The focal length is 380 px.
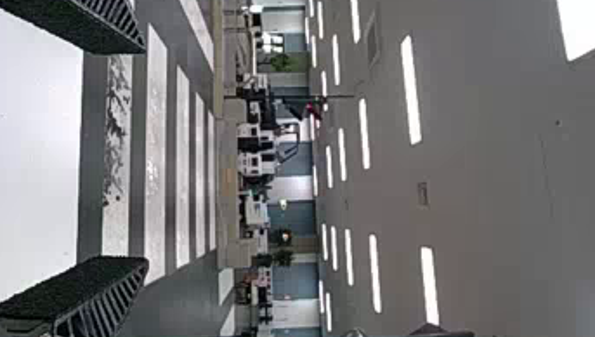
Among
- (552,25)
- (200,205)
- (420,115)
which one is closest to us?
(552,25)

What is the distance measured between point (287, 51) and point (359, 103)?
22.132 feet

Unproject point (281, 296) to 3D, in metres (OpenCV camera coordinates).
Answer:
(-0.556, 4.444, 13.315)

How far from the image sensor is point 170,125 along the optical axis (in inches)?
150.52

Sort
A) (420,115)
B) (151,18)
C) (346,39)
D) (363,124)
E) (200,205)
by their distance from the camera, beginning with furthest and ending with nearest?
(346,39) → (363,124) → (200,205) → (420,115) → (151,18)

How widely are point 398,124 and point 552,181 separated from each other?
2852mm

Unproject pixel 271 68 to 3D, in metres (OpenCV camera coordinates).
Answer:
(-0.909, -3.468, 12.932)

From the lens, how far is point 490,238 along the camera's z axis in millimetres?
2957

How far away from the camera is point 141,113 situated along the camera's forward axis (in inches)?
118.04

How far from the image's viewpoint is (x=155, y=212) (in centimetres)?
330.3

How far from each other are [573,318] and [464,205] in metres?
1.286

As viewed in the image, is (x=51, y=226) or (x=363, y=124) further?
(x=363, y=124)

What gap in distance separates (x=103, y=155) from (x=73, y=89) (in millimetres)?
1896

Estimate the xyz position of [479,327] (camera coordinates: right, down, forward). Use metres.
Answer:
(1.489, 1.300, 3.179)

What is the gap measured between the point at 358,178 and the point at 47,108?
722.4 cm

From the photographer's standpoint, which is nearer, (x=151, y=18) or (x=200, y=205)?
(x=151, y=18)

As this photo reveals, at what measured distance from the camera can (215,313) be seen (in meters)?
6.111

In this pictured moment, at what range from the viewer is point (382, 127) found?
577.4 cm

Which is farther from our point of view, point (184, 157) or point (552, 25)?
point (184, 157)

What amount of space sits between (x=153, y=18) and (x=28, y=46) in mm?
3218

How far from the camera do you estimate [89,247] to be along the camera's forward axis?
213.4 cm

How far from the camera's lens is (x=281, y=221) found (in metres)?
13.352

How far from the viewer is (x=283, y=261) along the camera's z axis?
1332.7cm
